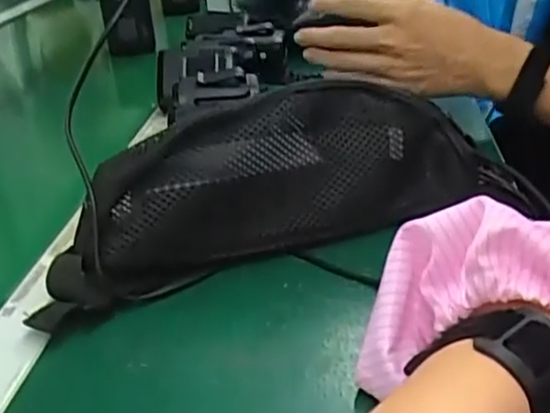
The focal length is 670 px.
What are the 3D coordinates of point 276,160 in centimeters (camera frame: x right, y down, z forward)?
(0.1, -2.9, 42.8)

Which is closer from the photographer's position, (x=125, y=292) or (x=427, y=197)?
(x=125, y=292)

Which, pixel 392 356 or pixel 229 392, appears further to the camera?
pixel 229 392

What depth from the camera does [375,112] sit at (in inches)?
17.35

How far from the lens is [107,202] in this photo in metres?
0.404

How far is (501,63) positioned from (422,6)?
0.271 ft

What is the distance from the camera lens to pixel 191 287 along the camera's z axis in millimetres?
416

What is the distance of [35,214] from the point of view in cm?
123.1

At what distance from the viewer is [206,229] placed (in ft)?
1.384

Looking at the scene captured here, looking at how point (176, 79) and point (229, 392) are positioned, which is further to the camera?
point (176, 79)

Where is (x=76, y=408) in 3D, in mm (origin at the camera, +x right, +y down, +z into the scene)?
(-95, 97, 327)

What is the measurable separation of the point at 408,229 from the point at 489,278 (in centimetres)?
4.8

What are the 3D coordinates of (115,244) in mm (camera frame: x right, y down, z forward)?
(-95, 22, 402)

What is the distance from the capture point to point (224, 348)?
0.368m

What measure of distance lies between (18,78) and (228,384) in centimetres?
141.2

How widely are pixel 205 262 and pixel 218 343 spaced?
0.068 metres

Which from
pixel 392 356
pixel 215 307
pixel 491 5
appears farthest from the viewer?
pixel 491 5

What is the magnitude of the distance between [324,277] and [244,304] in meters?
0.054

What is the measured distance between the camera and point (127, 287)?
0.404m

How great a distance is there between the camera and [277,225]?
43.5 centimetres

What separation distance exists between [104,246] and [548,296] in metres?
0.248

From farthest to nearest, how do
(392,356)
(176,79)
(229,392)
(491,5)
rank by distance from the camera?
(491,5) > (176,79) > (229,392) > (392,356)

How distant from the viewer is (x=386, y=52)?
0.569 meters
